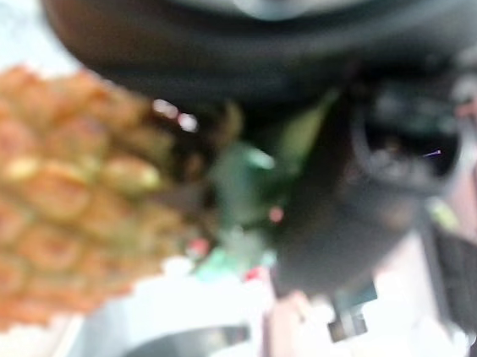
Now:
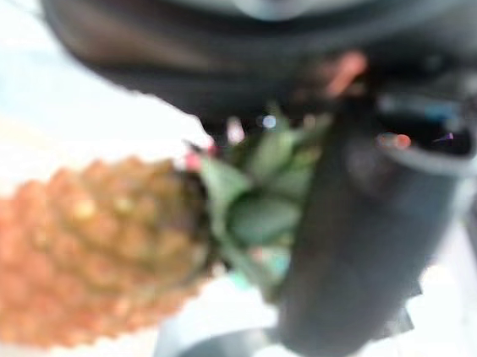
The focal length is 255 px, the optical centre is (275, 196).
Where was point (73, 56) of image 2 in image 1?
on the gripper
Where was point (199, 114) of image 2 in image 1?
on the gripper
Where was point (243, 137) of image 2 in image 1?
hidden
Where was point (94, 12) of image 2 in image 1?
on the gripper
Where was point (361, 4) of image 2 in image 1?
on the gripper
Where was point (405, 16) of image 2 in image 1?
on the gripper
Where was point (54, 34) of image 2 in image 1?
on the gripper
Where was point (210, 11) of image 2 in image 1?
on the gripper
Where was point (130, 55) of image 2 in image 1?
on the gripper
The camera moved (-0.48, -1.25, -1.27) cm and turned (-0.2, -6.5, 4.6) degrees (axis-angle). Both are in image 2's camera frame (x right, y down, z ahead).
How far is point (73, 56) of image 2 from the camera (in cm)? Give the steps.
Same point in image 1: it moves with the camera, so can't triangulate
Estimated depth ≈ 4.6 cm
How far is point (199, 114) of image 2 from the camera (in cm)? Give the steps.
Same point in image 1: it moves with the camera, so can't triangulate
Estimated depth ≈ 6.2 cm
